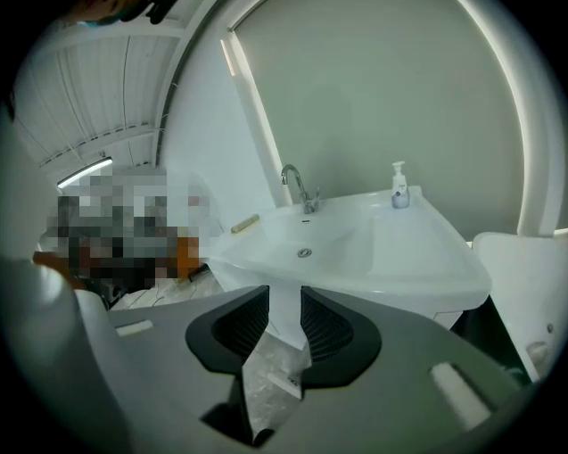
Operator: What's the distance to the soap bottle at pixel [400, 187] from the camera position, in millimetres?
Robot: 382 millimetres
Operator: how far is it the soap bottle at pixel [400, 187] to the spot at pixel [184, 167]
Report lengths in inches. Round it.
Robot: 89 inches
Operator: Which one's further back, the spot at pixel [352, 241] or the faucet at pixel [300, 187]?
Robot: the faucet at pixel [300, 187]
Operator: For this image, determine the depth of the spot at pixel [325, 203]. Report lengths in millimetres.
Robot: 659 millimetres
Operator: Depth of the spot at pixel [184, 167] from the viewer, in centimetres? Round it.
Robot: 154 centimetres
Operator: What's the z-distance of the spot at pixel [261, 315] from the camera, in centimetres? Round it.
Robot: 9 centimetres
